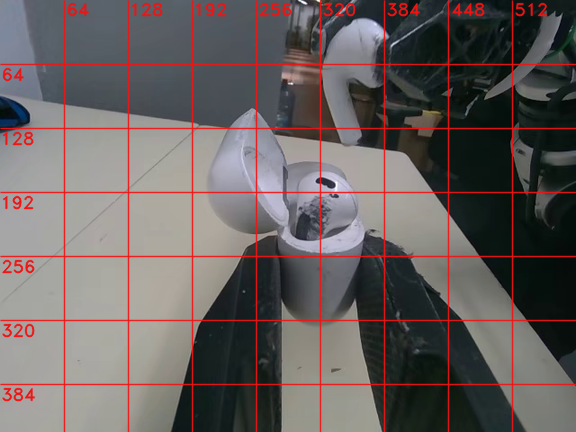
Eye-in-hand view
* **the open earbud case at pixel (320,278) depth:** 7.8 cm.
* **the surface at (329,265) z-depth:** 7.6 cm.
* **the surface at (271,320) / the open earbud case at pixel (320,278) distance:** 1.8 cm.
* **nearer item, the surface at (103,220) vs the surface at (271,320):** The surface at (271,320).
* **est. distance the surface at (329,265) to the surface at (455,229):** 40.0 cm.
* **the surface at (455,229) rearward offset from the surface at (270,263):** 35.3 cm.
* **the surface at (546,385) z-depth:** 23.4 cm.
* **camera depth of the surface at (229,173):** 7.6 cm.
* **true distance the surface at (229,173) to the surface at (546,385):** 27.1 cm.
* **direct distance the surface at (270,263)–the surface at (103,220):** 32.1 cm.
